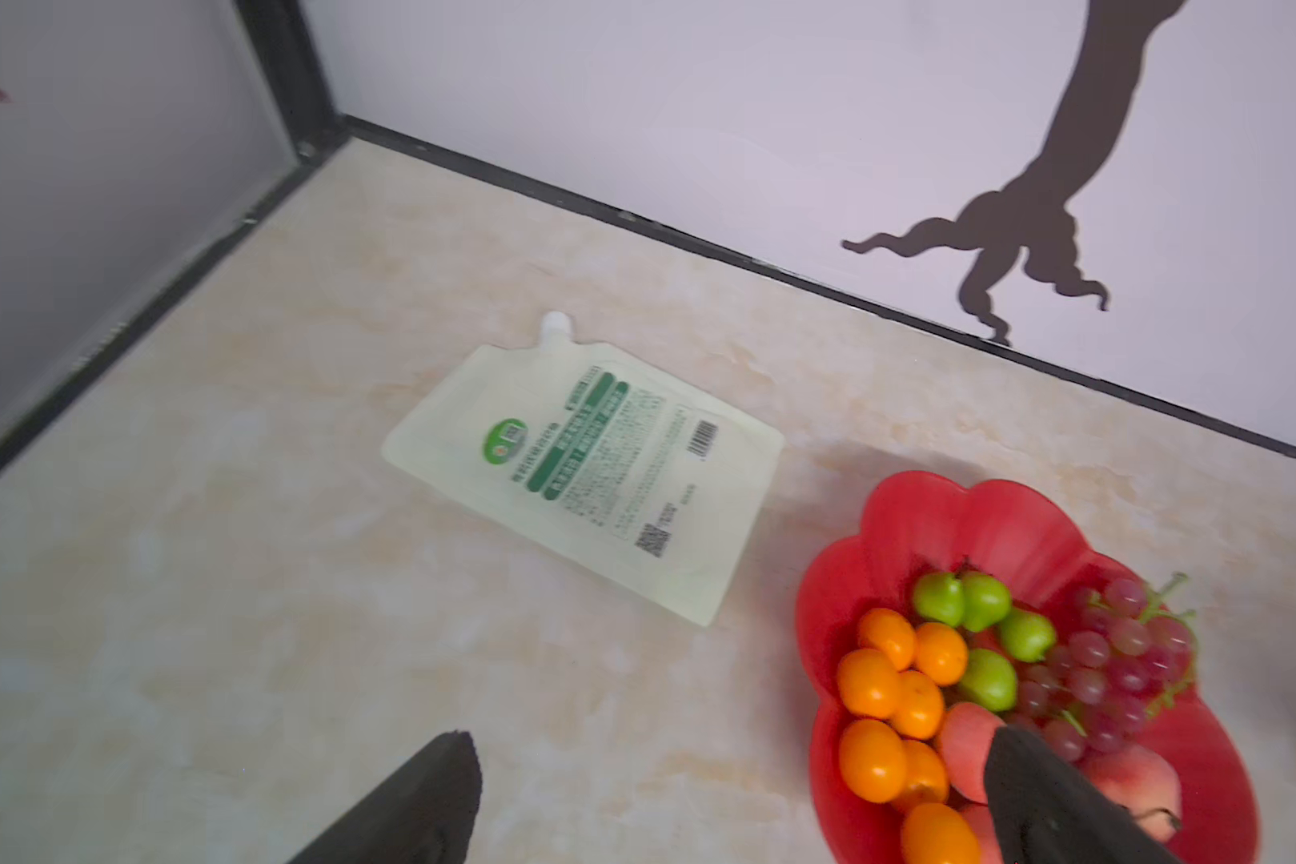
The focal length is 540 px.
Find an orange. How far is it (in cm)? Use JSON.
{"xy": [940, 849], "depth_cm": 23.7}
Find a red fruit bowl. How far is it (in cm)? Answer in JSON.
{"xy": [929, 522], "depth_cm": 34.5}
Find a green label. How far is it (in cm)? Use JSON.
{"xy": [503, 442], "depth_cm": 31.7}
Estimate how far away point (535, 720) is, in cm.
26.1
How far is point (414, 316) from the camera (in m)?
0.362
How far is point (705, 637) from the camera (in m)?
0.302
